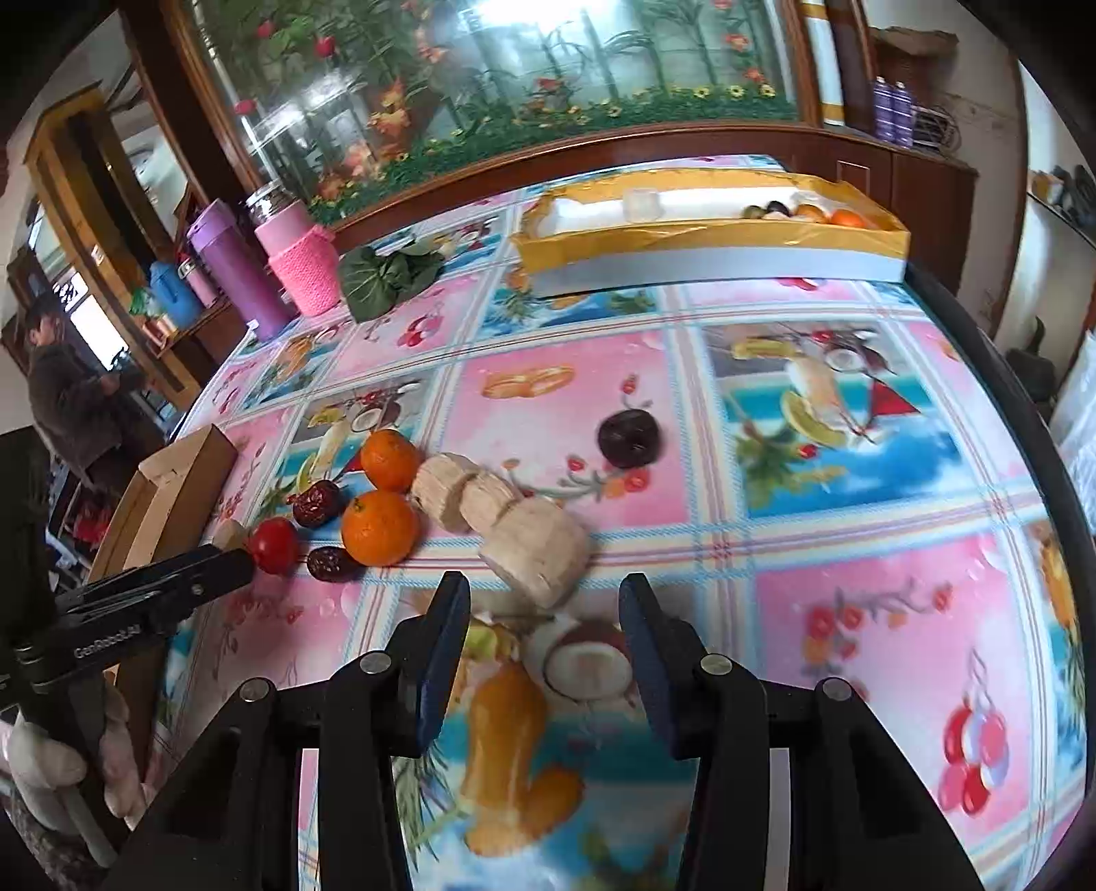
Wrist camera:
the plum_width = 27 millimeters.
the gold-rimmed tray camera depth = 233 millimeters.
the pale biscuit distance from lens = 136 millimeters.
the plum distance from viewpoint = 167 millimeters.
